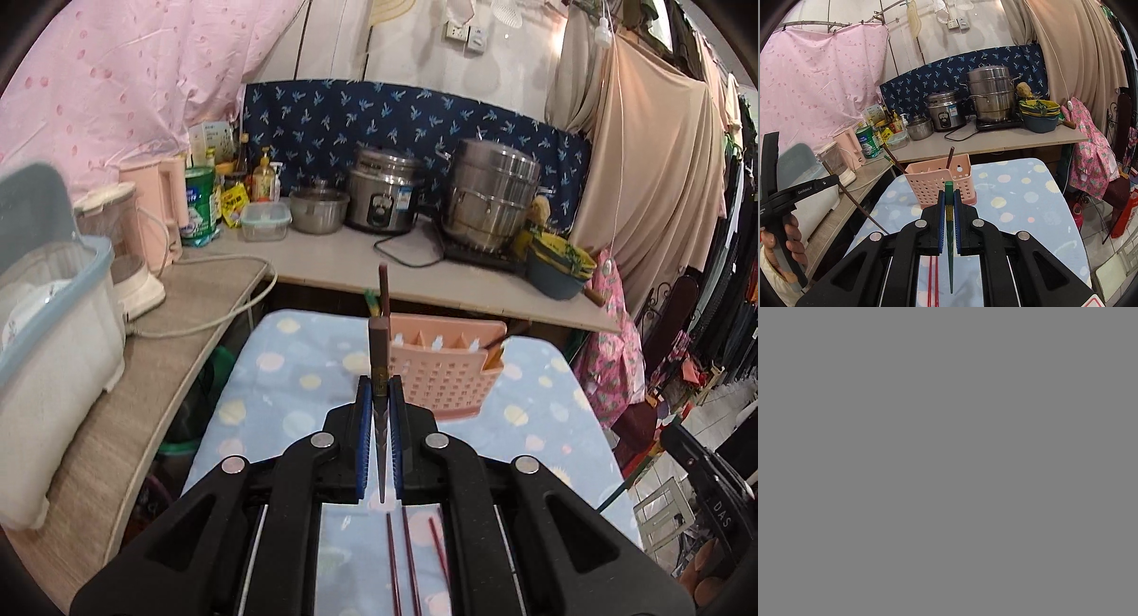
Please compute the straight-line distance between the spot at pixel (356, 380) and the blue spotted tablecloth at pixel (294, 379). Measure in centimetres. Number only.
10.1
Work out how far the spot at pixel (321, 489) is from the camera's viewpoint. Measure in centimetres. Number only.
6.3
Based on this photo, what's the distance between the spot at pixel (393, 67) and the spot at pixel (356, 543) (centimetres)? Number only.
138.1
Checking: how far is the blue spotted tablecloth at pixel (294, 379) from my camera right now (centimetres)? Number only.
44.2
